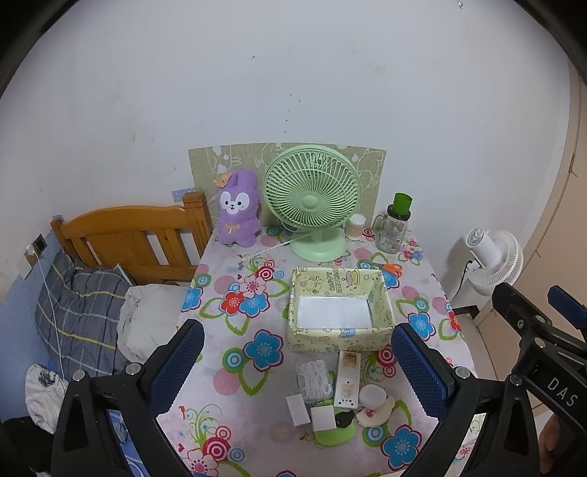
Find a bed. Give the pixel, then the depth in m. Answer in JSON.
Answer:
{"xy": [128, 242], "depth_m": 0.748}

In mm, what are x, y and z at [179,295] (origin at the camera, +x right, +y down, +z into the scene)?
(-351, 117, 609)

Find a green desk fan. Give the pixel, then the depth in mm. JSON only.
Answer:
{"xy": [311, 201], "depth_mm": 464}

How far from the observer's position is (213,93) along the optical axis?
463mm

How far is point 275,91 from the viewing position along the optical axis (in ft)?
1.561

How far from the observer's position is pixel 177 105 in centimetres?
47.0

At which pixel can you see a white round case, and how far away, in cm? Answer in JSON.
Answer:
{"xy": [372, 399], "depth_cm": 33.1}

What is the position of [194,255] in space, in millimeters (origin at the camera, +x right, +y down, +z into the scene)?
(-408, -4, 842)

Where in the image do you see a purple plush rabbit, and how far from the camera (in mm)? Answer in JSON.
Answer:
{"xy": [237, 213], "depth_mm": 619}

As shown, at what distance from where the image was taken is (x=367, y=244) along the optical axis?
27.55 inches

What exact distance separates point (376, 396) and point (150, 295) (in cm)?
67.2

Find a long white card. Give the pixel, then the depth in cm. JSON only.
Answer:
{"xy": [346, 379], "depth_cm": 36.9}

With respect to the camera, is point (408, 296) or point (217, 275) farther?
point (217, 275)

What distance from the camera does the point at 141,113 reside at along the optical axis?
46.2 cm

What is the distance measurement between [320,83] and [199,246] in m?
0.663

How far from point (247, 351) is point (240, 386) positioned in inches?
3.16

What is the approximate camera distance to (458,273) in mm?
966

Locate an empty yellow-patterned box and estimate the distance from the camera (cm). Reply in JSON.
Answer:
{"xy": [342, 332], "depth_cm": 36.6}

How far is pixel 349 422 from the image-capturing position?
1.027 feet

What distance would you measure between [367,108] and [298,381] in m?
0.689

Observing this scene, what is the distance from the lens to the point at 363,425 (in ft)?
1.020

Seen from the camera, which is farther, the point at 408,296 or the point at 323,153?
the point at 408,296
